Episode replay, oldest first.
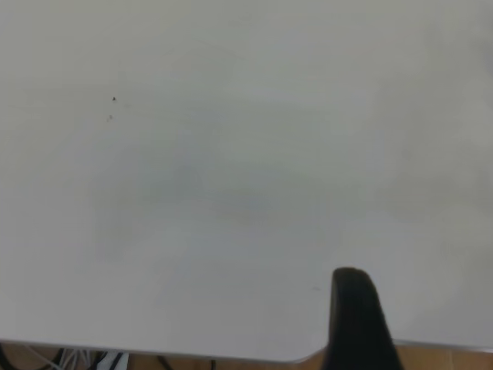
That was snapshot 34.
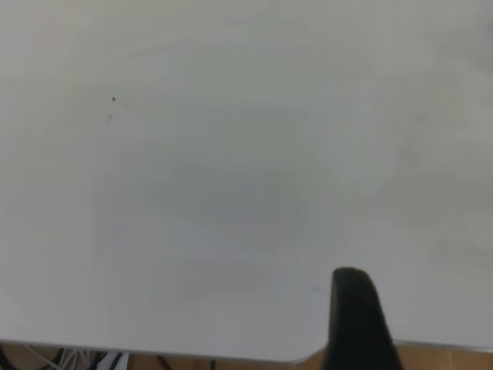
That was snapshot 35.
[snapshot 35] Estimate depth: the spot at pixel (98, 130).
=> The depth is 550 mm.
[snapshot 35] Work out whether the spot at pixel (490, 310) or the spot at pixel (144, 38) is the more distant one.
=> The spot at pixel (144, 38) is more distant.
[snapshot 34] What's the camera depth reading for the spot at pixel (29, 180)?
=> Roughly 524 mm.
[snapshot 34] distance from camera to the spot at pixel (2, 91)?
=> I'd say 569 mm.
